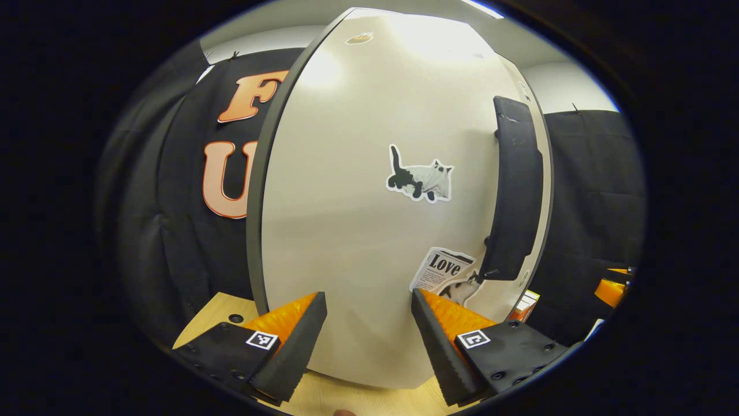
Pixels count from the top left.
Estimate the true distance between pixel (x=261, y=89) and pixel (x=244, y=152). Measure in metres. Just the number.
0.345
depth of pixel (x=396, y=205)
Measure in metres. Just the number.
0.137
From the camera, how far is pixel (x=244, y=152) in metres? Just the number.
0.533
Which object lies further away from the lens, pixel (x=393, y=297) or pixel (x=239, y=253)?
pixel (x=239, y=253)
